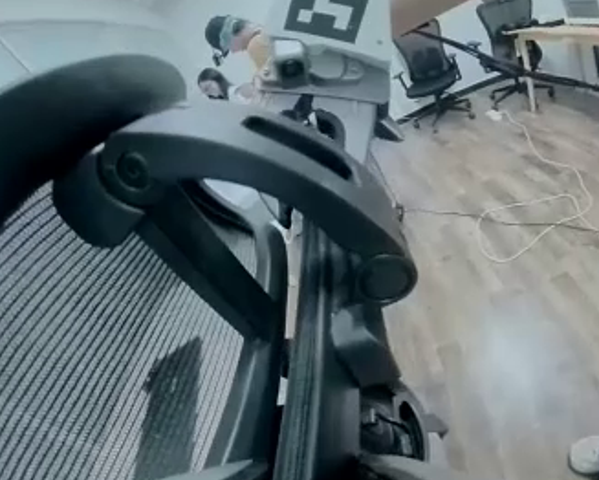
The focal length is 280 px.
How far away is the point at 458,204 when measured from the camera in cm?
167.6

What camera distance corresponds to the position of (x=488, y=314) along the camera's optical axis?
1024mm

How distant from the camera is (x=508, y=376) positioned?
77.5 cm

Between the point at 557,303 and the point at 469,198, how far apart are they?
931 mm

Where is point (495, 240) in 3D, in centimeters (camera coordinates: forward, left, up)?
(129.9, -101.4, 5.0)

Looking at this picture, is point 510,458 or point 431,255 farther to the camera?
point 431,255

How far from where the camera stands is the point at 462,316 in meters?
1.09

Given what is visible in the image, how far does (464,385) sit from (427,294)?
527mm

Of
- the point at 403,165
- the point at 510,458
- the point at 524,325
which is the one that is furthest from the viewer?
the point at 403,165

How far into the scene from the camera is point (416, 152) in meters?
2.53

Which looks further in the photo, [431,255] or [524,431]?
[431,255]

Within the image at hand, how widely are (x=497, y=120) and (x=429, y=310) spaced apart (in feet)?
6.92

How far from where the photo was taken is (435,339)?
42.60 inches

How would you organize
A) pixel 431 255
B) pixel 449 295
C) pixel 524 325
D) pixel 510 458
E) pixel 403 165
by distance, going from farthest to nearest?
pixel 403 165 → pixel 431 255 → pixel 449 295 → pixel 524 325 → pixel 510 458

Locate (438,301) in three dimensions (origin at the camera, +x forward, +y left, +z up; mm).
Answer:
(1229, -674, -267)

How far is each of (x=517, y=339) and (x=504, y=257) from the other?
47.0cm

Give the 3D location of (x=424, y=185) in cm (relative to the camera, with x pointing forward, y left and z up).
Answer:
(205.5, -92.3, 43.9)

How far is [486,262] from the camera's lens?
48.65 inches

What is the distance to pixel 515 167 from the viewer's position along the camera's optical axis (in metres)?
1.64

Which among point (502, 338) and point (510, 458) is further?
point (502, 338)

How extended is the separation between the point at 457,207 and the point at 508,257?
0.56 m

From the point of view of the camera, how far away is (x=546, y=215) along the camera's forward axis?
1219 millimetres

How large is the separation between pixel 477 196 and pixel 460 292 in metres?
0.77
